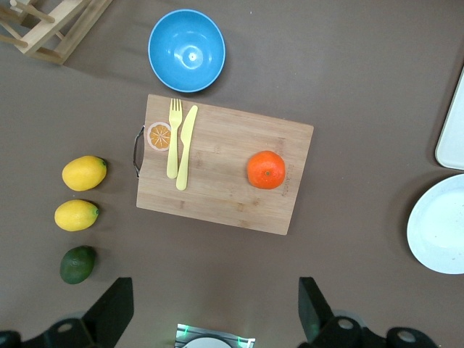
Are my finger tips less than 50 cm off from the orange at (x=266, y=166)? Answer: Yes.
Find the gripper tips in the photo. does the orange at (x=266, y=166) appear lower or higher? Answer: Higher.
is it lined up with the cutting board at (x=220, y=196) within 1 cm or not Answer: No.
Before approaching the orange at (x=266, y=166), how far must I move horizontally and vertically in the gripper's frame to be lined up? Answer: Right by 6.8 cm and up by 5.1 cm.
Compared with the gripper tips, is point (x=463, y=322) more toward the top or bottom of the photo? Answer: Bottom.
